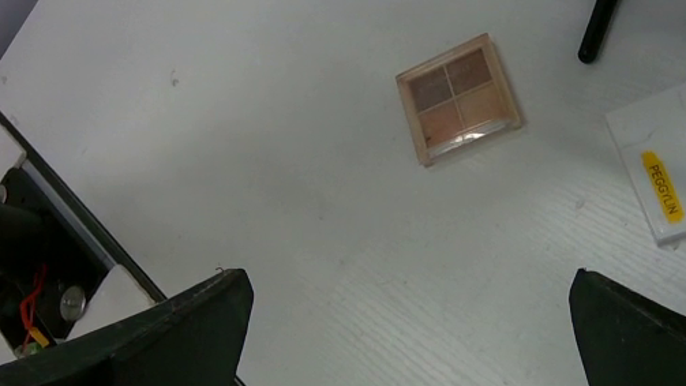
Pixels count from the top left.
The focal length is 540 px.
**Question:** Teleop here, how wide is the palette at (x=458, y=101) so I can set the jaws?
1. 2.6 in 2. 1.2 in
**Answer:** 1.

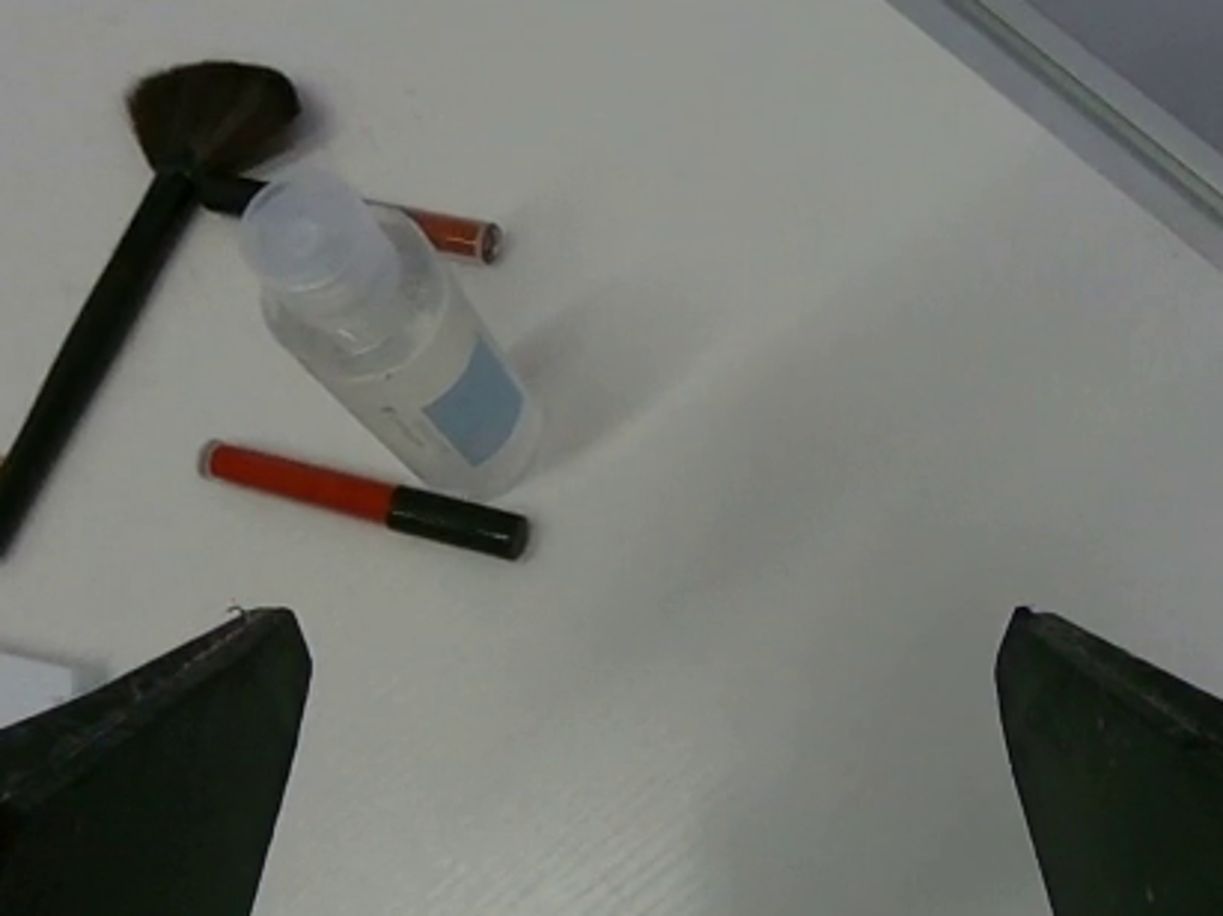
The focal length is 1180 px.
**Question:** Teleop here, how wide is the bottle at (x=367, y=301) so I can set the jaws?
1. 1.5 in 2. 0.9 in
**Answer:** 1.

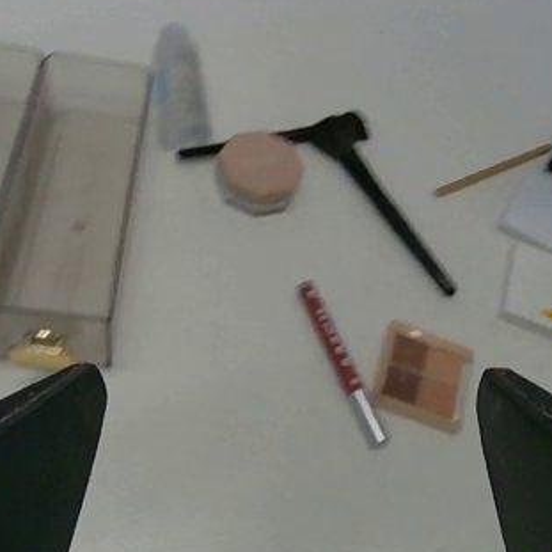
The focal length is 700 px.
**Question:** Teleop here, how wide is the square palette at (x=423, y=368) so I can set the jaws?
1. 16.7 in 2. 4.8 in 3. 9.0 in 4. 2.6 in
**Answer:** 4.

